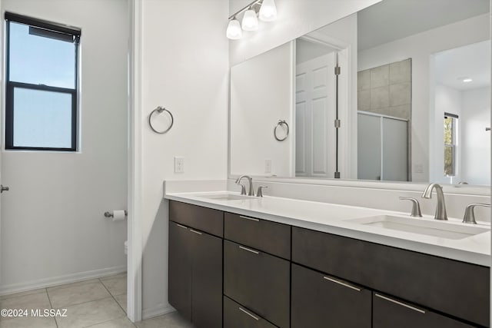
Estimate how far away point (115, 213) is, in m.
3.129
